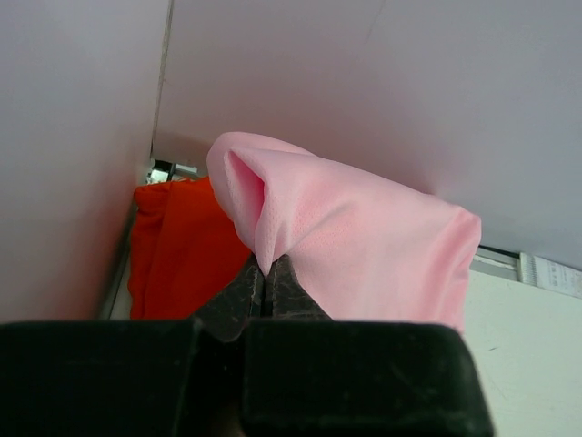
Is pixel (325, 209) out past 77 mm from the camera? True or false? true
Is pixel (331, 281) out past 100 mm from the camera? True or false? true
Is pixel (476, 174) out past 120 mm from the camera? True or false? true
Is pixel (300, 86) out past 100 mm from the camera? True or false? true
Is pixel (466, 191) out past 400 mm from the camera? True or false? false
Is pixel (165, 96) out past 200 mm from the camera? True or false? true
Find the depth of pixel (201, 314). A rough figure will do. about 83 mm
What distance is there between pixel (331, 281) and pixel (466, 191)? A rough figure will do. about 213 mm
